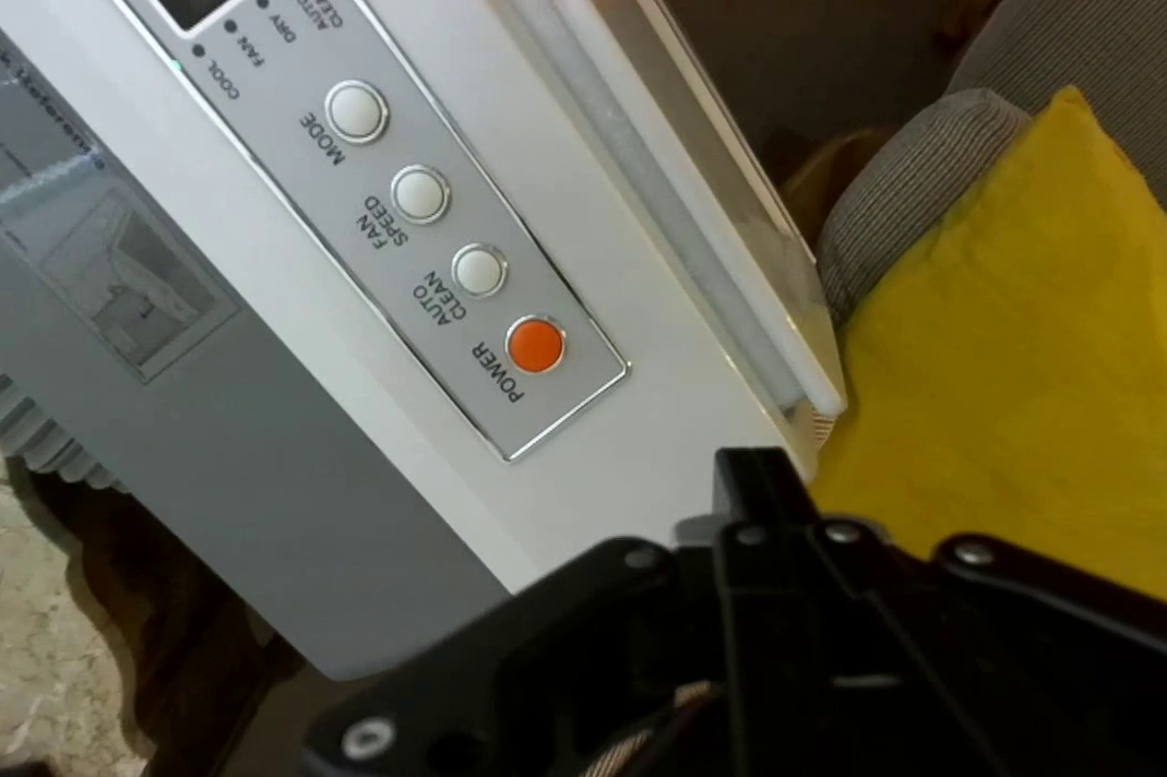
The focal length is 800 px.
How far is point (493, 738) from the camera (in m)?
0.086
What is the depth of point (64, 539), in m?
0.572
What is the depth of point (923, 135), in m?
0.570
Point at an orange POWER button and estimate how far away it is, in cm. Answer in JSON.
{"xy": [536, 336], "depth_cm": 23.1}
